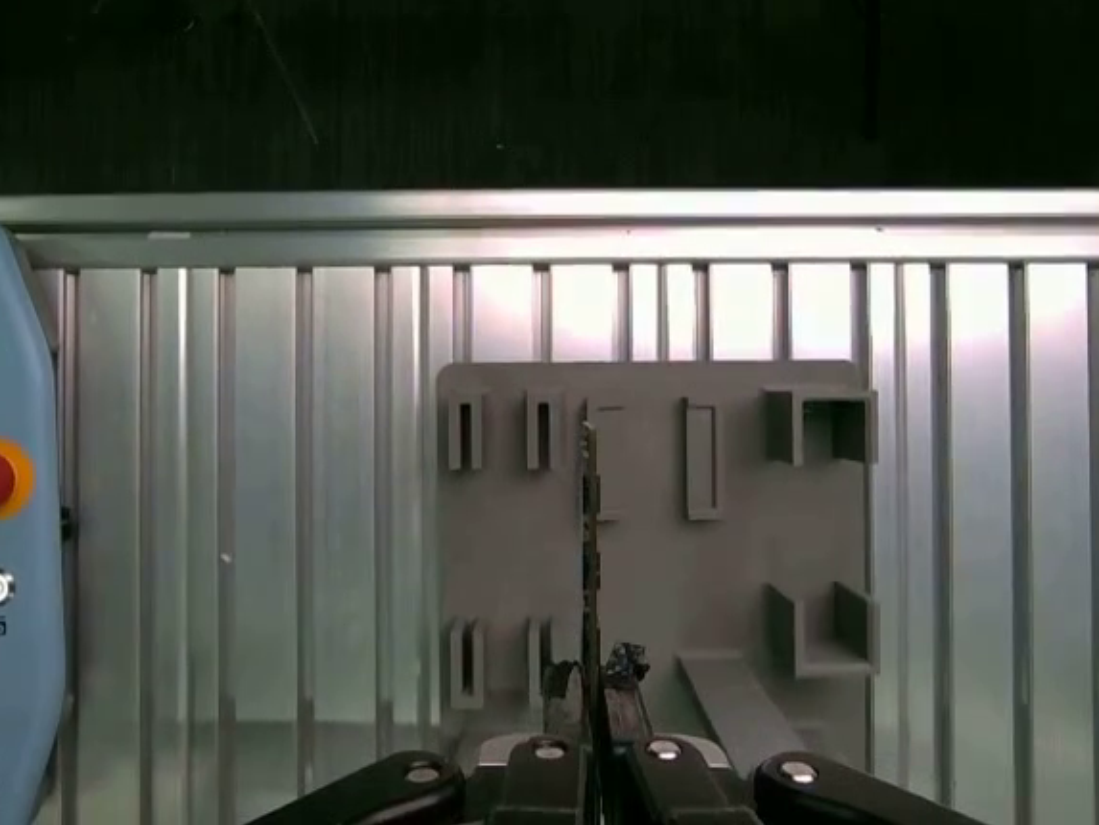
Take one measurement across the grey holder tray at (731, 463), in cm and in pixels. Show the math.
Real size ≈ 20.7 cm
Opposite edges: (442, 568), (866, 565)
Apparent size = sqrt((866 - 442)^2 + (568 - 565)^2) = 424 px
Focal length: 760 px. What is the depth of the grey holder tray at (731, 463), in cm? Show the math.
Distance = focal length * real size / apparent size = 760 * 20.7 / 424 = 37.1 cm
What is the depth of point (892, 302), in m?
0.378
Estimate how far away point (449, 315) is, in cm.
37.9
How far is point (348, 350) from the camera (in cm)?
37.9
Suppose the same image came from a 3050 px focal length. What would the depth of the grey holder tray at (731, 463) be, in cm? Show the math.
Distance = focal length * real size / apparent size = 3050 * 20.7 / 424 = 148.9 cm
